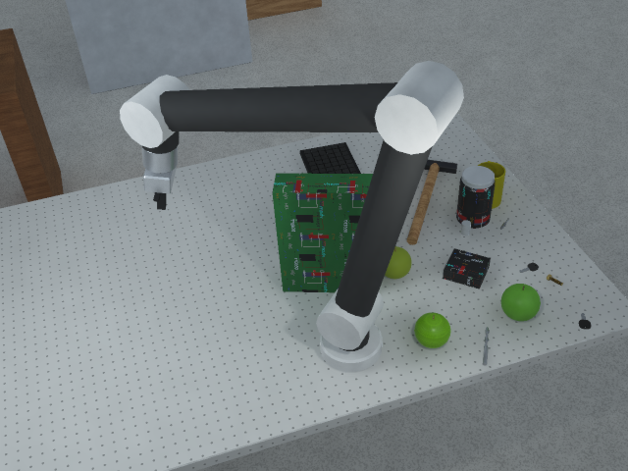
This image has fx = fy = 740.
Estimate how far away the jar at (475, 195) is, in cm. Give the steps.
Actual span ≈ 14.8 cm
Opposite edges: (471, 228), (480, 165)
Apparent span = sqrt((480 - 471)^2 + (228 - 165)^2) = 64 px
Distance from the camera = focal length * actual span / apparent span = 740 * 14.8 / 64 = 171.1 cm
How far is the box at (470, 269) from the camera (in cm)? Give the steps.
Actual span ≈ 8.4 cm
Opposite edges: (447, 263), (485, 273)
Apparent span = sqrt((485 - 447)^2 + (273 - 263)^2) = 39 px
Distance from the camera = focal length * actual span / apparent span = 740 * 8.4 / 39 = 159.4 cm
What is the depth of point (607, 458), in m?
2.05
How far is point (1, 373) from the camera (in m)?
1.50
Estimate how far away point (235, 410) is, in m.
1.41
